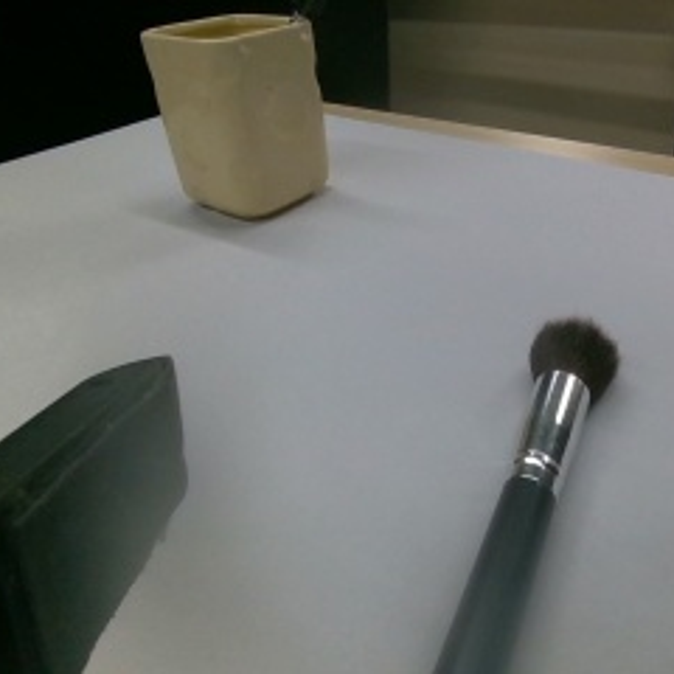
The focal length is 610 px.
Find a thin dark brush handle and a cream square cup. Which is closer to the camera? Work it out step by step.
Thin dark brush handle: at (478, 641), depth ≈ 14.9 cm
Cream square cup: at (231, 63), depth ≈ 33.5 cm
Compare the depths: 14.9 < 33.5
Closer: thin dark brush handle
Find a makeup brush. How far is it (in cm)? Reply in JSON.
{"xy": [574, 355], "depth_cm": 22.5}
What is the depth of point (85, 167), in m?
0.50
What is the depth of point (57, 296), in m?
0.33
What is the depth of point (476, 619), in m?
0.15
